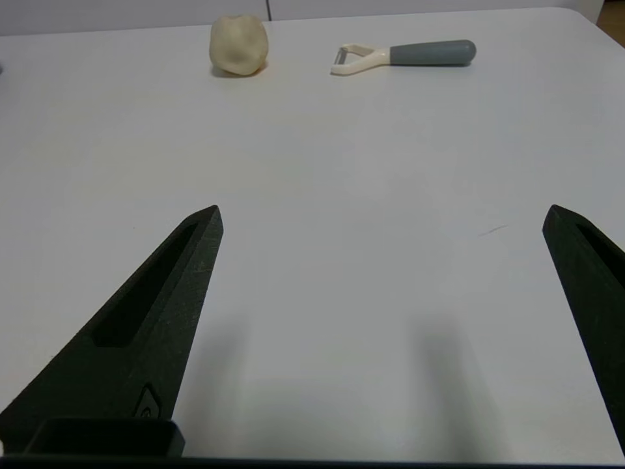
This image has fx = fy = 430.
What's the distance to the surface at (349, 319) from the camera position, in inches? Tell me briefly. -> Looking through the camera, the surface at (349, 319) is about 9.3 inches away.
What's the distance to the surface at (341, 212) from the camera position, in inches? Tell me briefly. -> Looking through the camera, the surface at (341, 212) is about 12.0 inches away.
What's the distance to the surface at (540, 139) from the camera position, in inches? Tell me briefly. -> Looking through the camera, the surface at (540, 139) is about 13.7 inches away.
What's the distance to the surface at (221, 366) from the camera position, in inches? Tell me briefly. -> Looking through the camera, the surface at (221, 366) is about 8.8 inches away.
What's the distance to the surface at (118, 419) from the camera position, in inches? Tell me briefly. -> Looking through the camera, the surface at (118, 419) is about 2.9 inches away.
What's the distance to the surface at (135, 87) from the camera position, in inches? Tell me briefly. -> Looking through the camera, the surface at (135, 87) is about 19.4 inches away.
